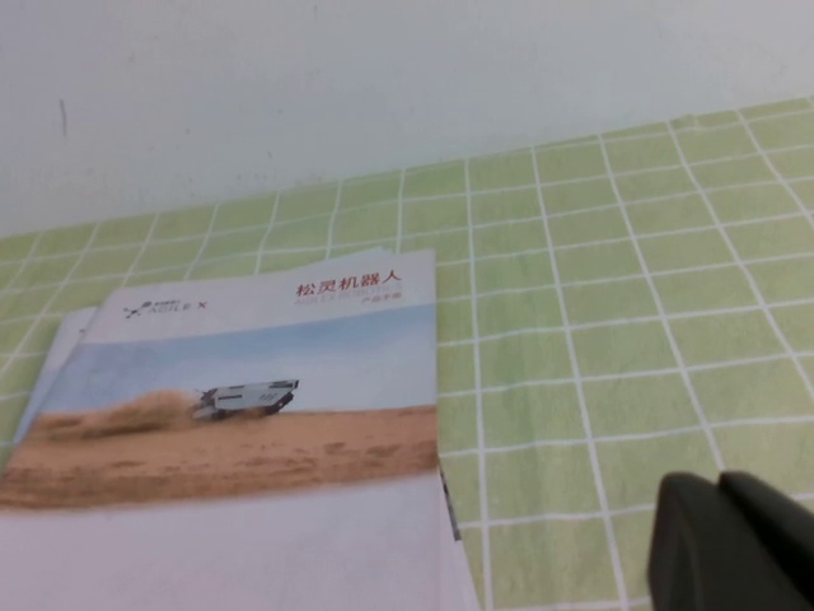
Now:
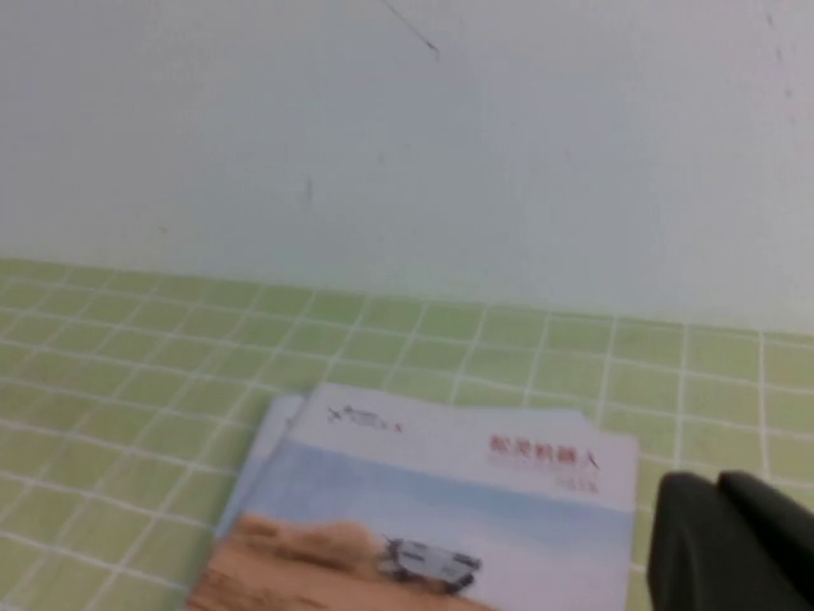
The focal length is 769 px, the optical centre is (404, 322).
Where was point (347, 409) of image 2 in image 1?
[146, 304]
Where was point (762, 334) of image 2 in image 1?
[534, 149]
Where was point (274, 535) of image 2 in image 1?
[78, 423]
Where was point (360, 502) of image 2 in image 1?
[168, 371]
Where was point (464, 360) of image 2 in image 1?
[262, 239]
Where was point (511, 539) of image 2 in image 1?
[326, 356]
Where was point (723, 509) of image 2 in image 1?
on the gripper
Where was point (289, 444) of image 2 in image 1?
[84, 348]
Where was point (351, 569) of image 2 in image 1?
[166, 426]
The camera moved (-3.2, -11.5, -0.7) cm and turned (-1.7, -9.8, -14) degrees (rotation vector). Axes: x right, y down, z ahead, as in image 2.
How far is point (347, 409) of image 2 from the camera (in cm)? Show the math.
Same point in image 1: (146, 304)
Lens distortion: small
With the camera's turn undone = (146, 304) rotated by (1.7, 9.8, 14) degrees = (298, 239)
Shift in y = 239 - 409 = -170 px
Pixels from centre = 239 - 322 = -83 px
Depth = (focal length · move down - pixels from centre · move ahead) / shift = (769 · (-11.5) - (-83) · (-0.7)) / (-170) = (-8843.5 - 58.1) / (-170) = -8901.6 / (-170) = 52.4 cm
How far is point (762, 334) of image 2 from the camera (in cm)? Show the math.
Same point in image 1: (534, 149)
Lens distortion: small
With the camera's turn undone = (534, 149) rotated by (1.7, 9.8, 14) degrees = (719, 171)
Shift in y = 171 - 334 = -163 px
Pixels from centre = 171 - 322 = -151 px
Depth = (focal length · move down - pixels from centre · move ahead) / shift = (769 · (-11.5) - (-151) · (-0.7)) / (-163) = (-8843.5 - 105.7) / (-163) = -8949.2 / (-163) = 54.9 cm
